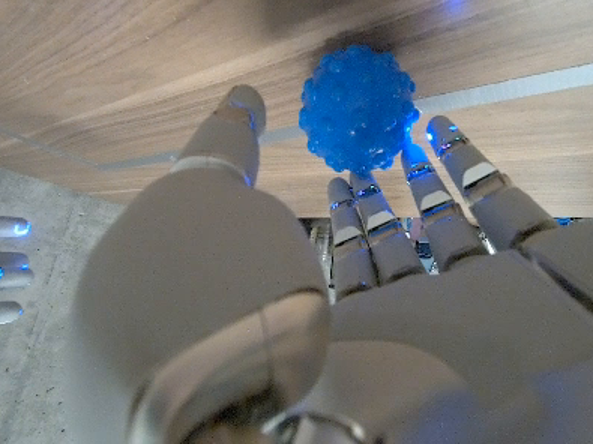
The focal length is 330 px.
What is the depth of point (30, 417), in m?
0.622
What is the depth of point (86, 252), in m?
0.710
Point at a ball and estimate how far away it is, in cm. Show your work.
Location: (358, 107)
Opposite edges: (299, 119), (415, 102)
Apparent size = √((415 − 299)² + (119 − 102)²) = 117 px
Real size ≈ 6.2 cm
Distance = focal length × real size / apparent size = 330 × 6.2 / 117 = 17.5 cm
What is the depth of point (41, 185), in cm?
64.5
